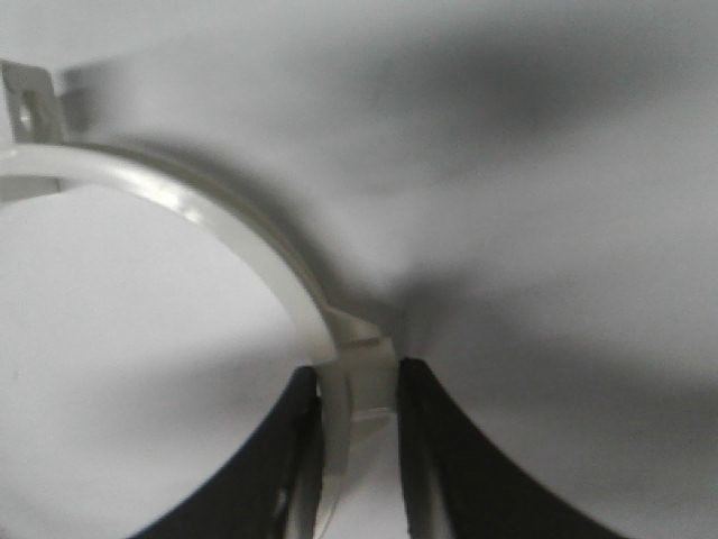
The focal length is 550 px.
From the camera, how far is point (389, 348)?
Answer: 0.115 m
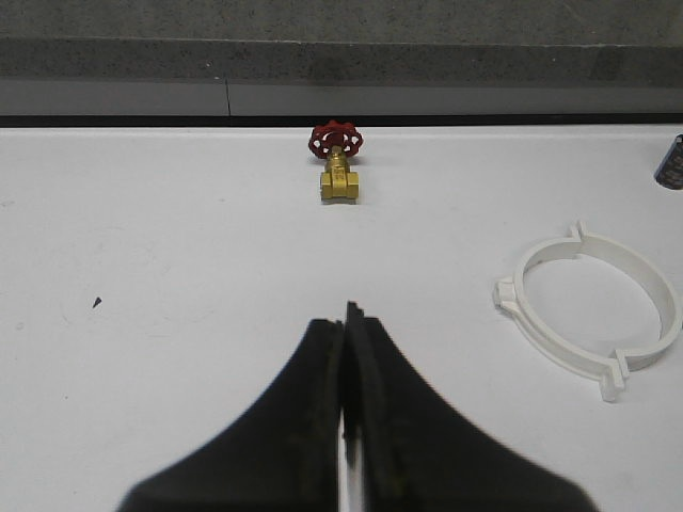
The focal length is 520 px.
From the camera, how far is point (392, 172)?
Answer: 0.517 m
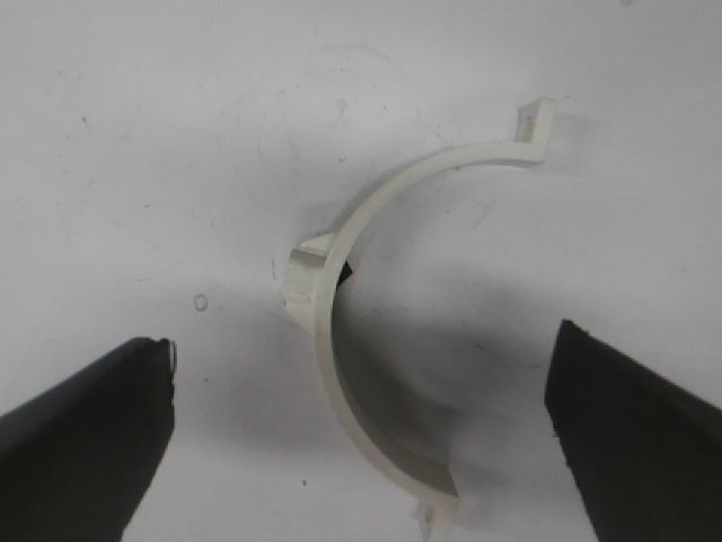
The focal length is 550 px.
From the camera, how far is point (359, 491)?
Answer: 0.197 m
